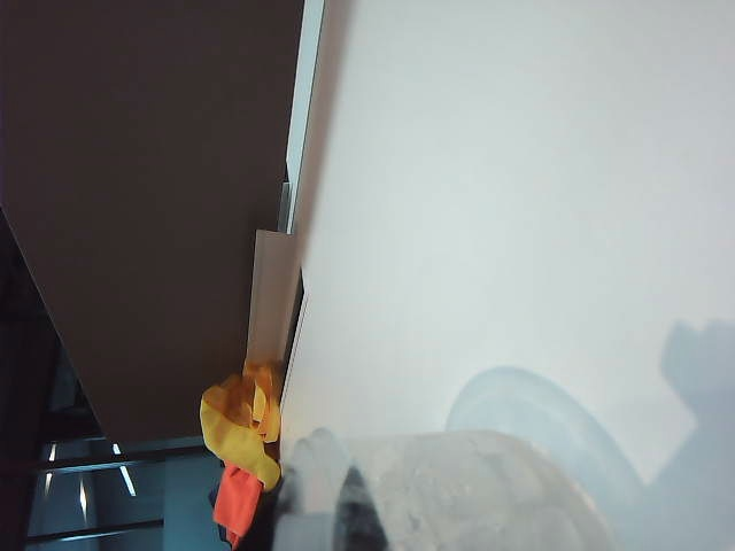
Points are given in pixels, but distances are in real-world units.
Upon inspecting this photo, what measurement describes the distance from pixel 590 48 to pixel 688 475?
4.60 inches

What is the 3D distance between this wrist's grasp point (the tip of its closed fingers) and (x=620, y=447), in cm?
8.9

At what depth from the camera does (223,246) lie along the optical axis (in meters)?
0.723

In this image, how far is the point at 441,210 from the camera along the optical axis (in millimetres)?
253

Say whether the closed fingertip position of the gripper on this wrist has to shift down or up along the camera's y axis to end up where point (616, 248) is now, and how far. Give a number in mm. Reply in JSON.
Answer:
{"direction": "up", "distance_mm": 44}

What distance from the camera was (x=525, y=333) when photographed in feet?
0.608

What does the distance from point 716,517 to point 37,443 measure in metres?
5.771

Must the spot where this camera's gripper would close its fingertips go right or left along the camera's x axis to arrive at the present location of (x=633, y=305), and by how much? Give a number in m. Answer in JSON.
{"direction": "right", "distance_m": 0.077}

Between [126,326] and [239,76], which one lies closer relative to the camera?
[239,76]

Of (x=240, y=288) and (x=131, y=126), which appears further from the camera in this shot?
(x=240, y=288)

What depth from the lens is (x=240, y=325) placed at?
0.886 metres

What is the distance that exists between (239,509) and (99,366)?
34.2cm

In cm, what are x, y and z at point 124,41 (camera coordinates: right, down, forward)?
(-22.7, -21.1, 47.7)

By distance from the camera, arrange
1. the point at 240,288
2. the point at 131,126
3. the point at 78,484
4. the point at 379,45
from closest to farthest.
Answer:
the point at 379,45, the point at 131,126, the point at 240,288, the point at 78,484

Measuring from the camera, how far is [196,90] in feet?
1.737

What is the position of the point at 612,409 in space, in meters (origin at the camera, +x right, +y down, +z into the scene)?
(0.066, 0.037, 0.145)

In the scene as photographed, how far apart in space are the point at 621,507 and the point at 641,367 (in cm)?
4.0

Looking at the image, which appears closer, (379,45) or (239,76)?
(379,45)

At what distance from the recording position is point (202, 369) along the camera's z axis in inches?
38.57

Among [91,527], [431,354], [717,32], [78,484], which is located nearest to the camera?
[717,32]

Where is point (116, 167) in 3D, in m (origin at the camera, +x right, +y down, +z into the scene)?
(-0.287, -0.119, 0.585)

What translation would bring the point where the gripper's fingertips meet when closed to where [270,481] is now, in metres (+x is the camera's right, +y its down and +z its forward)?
(-0.165, 0.312, 0.785)

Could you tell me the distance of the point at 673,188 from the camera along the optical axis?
0.125 m

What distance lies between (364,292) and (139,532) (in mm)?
4281

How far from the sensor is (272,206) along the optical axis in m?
0.679

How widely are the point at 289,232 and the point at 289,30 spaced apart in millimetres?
292

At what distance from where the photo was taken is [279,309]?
80.7 cm
